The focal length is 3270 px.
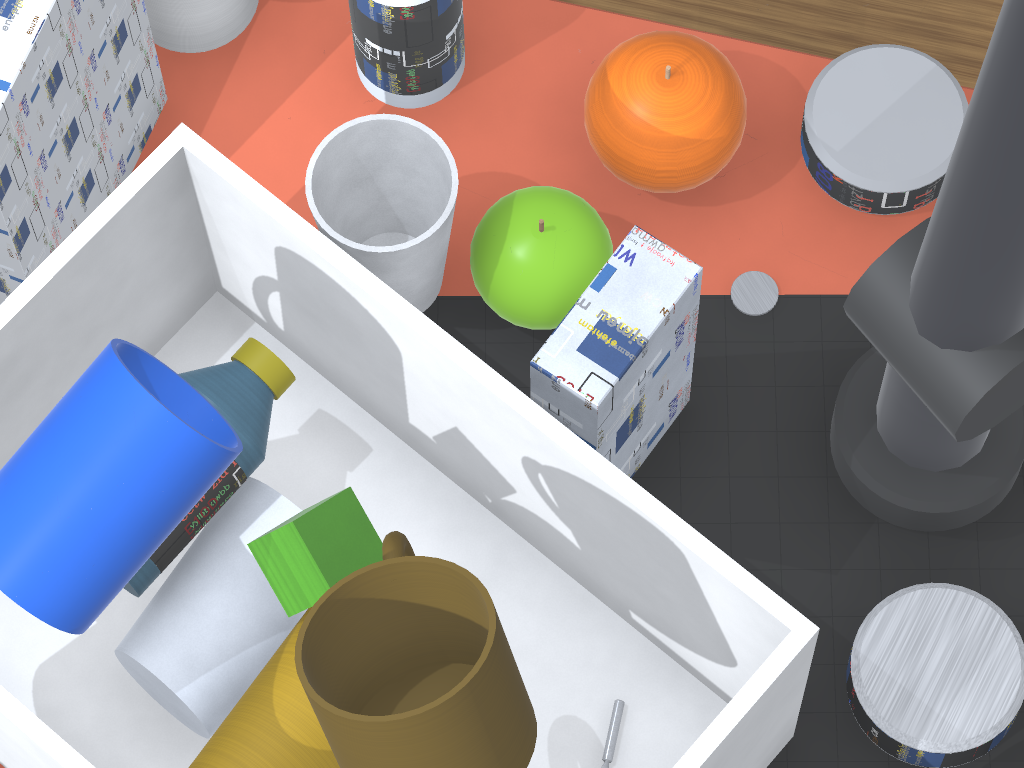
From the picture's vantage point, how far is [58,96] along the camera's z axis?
5.068 feet

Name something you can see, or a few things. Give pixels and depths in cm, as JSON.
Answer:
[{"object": "coin", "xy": [754, 293], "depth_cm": 167.1}, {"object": "can", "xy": [882, 128], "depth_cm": 167.0}]

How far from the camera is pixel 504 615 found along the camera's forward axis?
160.7cm

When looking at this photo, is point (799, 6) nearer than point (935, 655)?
No

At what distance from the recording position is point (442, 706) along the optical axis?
4.469 feet

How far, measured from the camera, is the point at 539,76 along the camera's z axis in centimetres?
172.3

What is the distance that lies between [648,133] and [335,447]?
222mm

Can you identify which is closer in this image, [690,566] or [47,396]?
[690,566]

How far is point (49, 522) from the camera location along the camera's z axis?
143.4 cm

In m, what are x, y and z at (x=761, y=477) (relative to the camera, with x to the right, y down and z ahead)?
(0.125, 0.047, 1.636)

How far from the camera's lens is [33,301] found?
149.5 centimetres

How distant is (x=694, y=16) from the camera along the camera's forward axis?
6.905 ft

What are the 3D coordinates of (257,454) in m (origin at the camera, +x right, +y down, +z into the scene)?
(-0.120, 0.033, 1.543)

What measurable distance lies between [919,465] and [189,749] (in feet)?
1.248

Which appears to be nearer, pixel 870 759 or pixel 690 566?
pixel 690 566

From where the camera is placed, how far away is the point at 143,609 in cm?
161.0

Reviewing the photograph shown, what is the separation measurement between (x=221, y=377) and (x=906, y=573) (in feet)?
1.159

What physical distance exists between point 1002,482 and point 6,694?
1.639 ft
